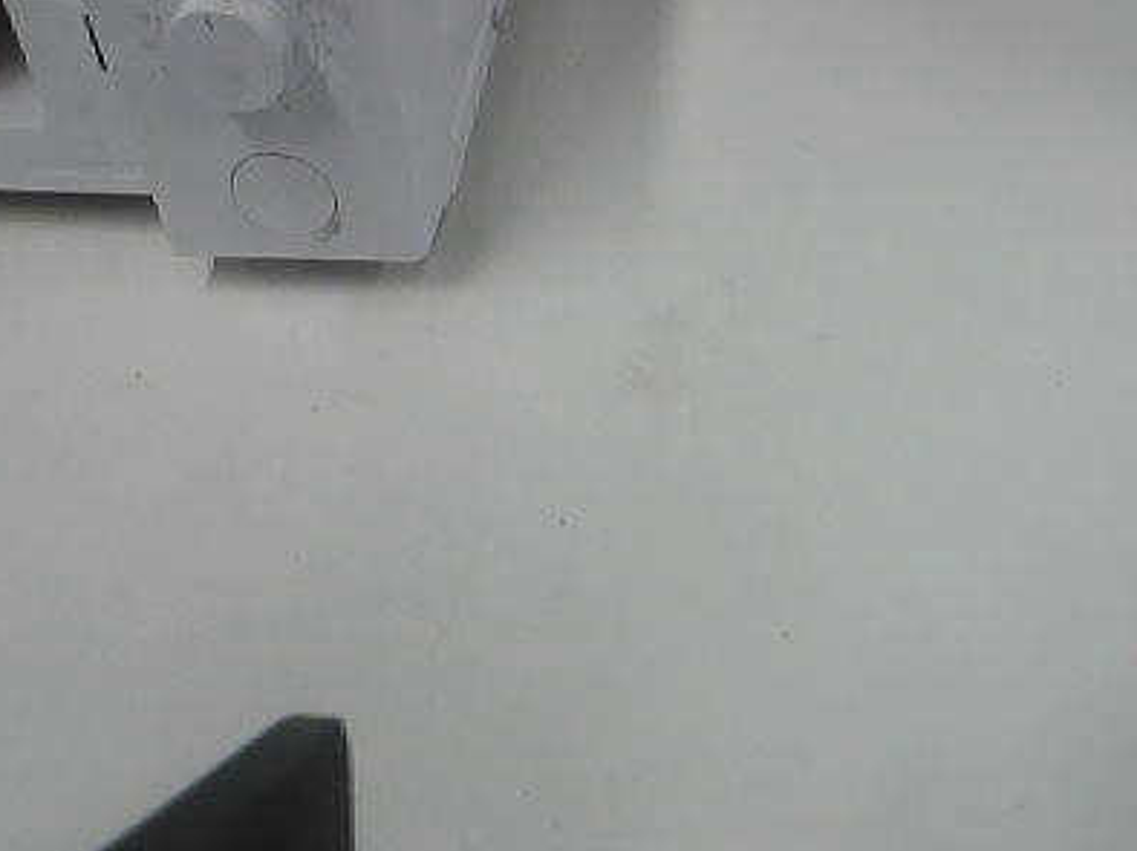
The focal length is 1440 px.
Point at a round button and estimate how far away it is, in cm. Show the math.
Position in the image: (284, 197)
Edge pixels: (235, 197), (336, 197)
Apparent span = 336 − 235 = 101 px
Physical span ≈ 3.5 cm
Distance = focal length × physical span / apparent span = 1440 × 3.5 / 101 = 49.9 cm
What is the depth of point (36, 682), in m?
0.415
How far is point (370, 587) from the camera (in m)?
0.440
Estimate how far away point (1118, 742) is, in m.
0.408
